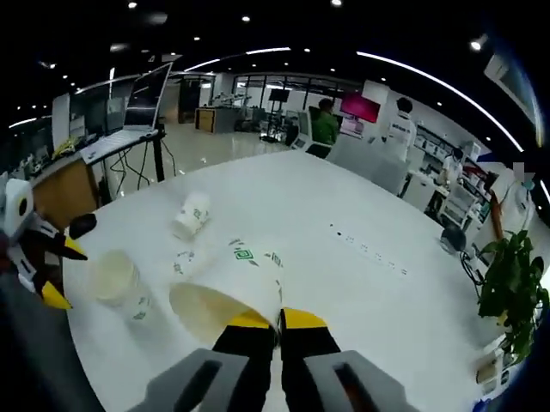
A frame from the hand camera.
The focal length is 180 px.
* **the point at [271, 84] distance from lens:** 4479 mm
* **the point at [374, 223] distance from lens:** 507 mm
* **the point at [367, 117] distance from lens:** 2115 mm
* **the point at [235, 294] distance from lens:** 81 mm
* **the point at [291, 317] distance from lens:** 95 mm
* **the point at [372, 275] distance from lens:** 333 mm
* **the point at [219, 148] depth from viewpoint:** 3144 mm
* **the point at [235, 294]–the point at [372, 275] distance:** 347 mm
